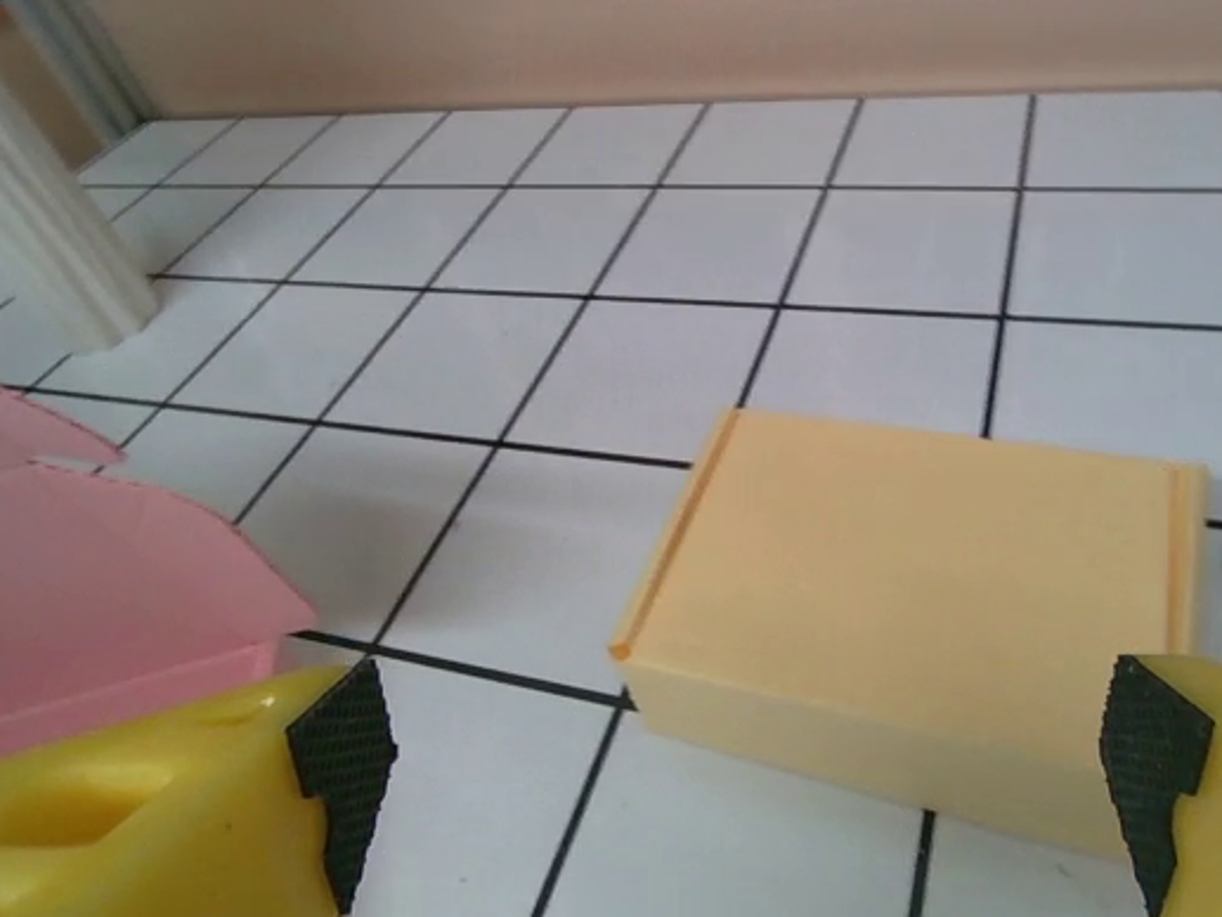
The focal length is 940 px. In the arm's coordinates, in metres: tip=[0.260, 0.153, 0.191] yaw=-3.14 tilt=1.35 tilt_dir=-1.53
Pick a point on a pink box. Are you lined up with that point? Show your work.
Pink box: pixel (109, 594)
Going straight down, the gripper lands: below the picture
Error right in the picture ≈ -0.198 m
Error up in the picture ≈ 0.112 m
Picture right, in the arm's axes = (cos(yaw), sin(yaw)) = (cos(-3.14), sin(-3.14)) = (-1.000, -0.002)
Picture up, in the arm's axes = (-sin(yaw), cos(yaw)) = (0.002, -1.000)
Move = error right * picture right + error up * picture up = -0.198 * (-1.000, -0.002) + 0.112 * (0.002, -1.000) = (0.198, -0.112) m
New position = tip + move = (0.260, 0.153) + (0.198, -0.112) = (0.458, 0.041) m
Distance to move = sqrt(0.198^2 + (-0.112)^2) = 0.227 m
Lined up (within 0.02 m)? 0.227 >= 0.02, so no
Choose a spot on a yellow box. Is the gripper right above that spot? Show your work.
Yellow box: pixel (913, 618)
Going straight down, the gripper lands: below the picture
Error right in the picture ≈ 0.023 m
Error up in the picture ≈ 0.104 m
Picture right, in the arm's axes = (cos(yaw), sin(yaw)) = (cos(-3.14), sin(-3.14)) = (-1.000, -0.002)
Picture up, in the arm's axes = (-sin(yaw), cos(yaw)) = (0.002, -1.000)
Move = error right * picture right + error up * picture up = 0.023 * (-1.000, -0.002) + 0.104 * (0.002, -1.000) = (-0.023, -0.104) m
New position = tip + move = (0.260, 0.153) + (-0.023, -0.104) = (0.237, 0.049) m
Distance to move = sqrt((-0.023)^2 + (-0.104)^2) = 0.107 m
Lined up (within 0.02 m)? 0.107 >= 0.02, so no
